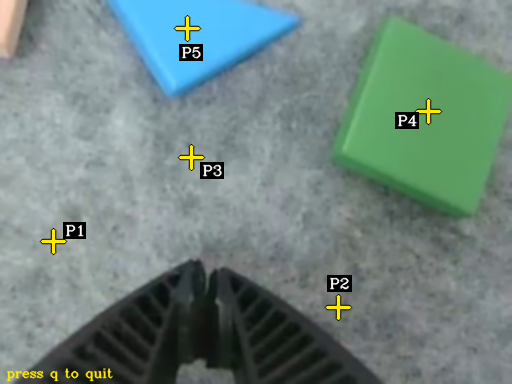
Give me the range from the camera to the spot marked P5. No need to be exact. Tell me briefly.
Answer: 5 inches or so.
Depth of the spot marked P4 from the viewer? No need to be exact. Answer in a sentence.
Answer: Its depth is about 6 inches.
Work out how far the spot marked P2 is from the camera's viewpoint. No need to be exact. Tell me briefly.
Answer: Around 6 inches.
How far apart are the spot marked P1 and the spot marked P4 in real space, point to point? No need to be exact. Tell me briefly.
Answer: Close to 3 inches.
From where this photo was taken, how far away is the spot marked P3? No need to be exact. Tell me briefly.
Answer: Approximately 6 inches.
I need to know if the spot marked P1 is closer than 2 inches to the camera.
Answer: no
